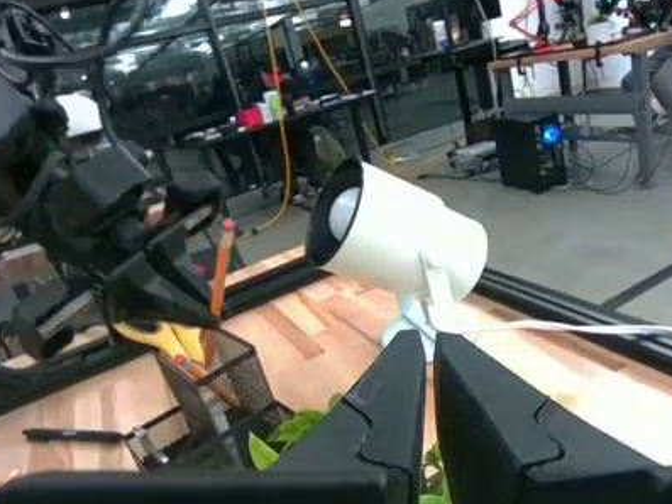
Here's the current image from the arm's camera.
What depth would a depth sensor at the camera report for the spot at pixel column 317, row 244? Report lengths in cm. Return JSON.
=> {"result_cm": 55.9}
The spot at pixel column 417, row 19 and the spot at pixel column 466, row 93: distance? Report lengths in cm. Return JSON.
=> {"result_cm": 87.5}
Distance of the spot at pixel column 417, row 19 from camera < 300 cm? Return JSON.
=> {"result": false}
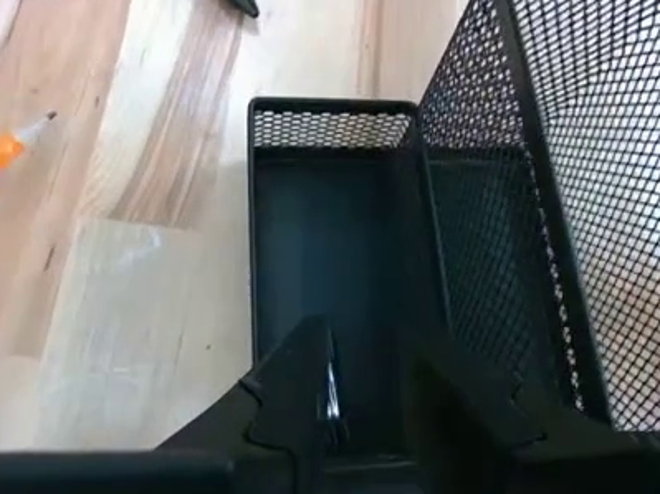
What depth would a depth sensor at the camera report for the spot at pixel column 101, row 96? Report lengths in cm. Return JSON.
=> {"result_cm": 19.6}
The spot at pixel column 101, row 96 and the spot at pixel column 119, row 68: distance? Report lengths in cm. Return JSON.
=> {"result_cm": 1.3}
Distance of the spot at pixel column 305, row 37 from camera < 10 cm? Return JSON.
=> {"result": false}
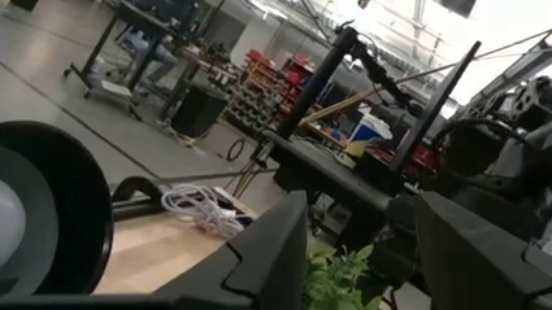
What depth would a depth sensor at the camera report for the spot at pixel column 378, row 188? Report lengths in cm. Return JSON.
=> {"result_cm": 134.8}
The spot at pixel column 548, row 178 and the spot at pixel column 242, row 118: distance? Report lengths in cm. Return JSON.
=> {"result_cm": 455.4}
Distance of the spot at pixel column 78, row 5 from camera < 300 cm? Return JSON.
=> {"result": false}
